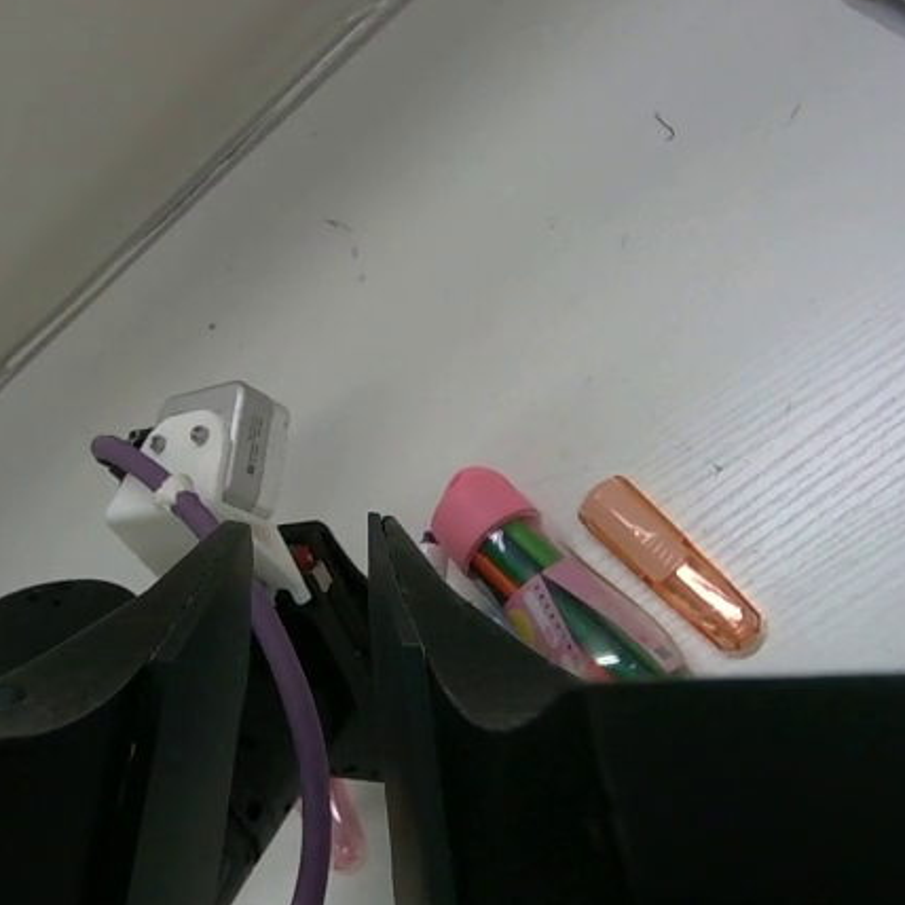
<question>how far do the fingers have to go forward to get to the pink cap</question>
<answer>123 mm</answer>
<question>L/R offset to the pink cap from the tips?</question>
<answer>right by 67 mm</answer>
